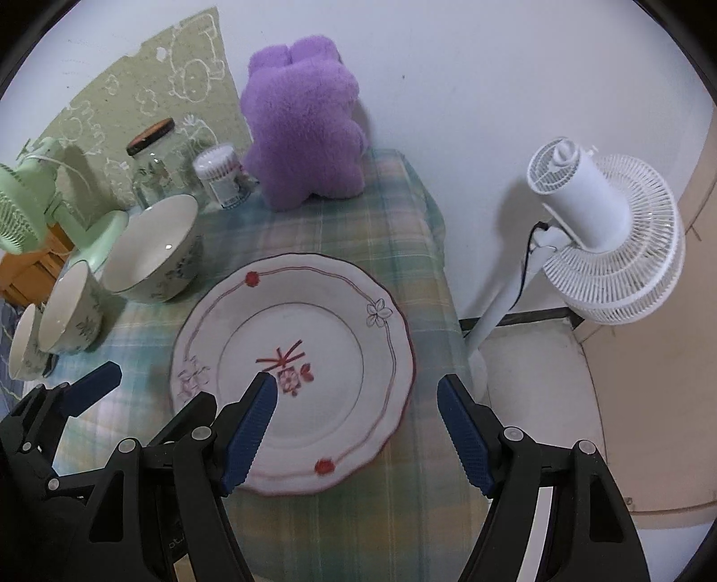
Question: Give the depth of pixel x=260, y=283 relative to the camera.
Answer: 21.4 centimeters

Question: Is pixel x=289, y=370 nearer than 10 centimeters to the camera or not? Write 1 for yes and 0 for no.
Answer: 0

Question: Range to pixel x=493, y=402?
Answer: 82.7 centimeters

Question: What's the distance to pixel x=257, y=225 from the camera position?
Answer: 28.9 centimeters

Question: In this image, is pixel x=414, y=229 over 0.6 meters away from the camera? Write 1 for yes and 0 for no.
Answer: 0

